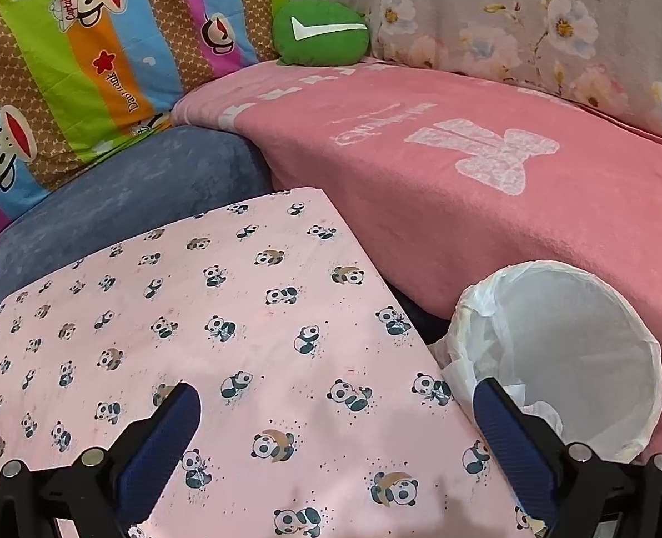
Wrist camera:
- camera range to the point at x=509, y=449: 7.8 centimetres.
- viewer distance to the point at x=451, y=123: 57.9 centimetres.
- depth excess of the point at x=412, y=283 over the point at x=55, y=347: 22.3 centimetres.
- the point at x=432, y=216 distance from lens: 46.5 centimetres.
